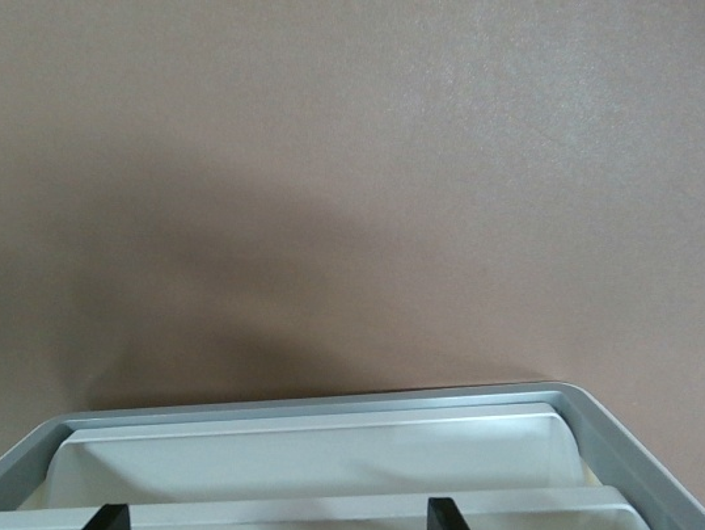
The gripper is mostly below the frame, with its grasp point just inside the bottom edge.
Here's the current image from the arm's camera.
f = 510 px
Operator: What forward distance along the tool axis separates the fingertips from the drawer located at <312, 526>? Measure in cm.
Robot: The drawer located at <312, 526> is 2.1 cm ahead.
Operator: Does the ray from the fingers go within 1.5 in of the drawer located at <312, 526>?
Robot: Yes
